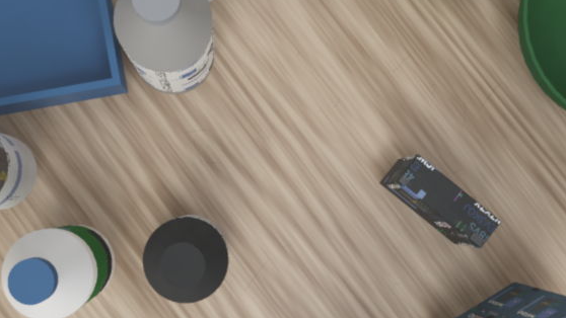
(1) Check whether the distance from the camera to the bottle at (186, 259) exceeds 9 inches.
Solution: Yes.
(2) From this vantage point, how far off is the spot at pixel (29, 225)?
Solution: 24.6 inches.
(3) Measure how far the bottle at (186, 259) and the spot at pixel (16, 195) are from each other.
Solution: 7.2 inches.
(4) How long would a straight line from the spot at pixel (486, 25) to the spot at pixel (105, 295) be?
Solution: 15.9 inches.
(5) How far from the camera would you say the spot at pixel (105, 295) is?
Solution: 24.7 inches.
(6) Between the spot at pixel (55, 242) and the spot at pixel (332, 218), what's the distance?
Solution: 9.5 inches.
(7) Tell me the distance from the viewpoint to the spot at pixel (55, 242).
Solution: 20.1 inches.
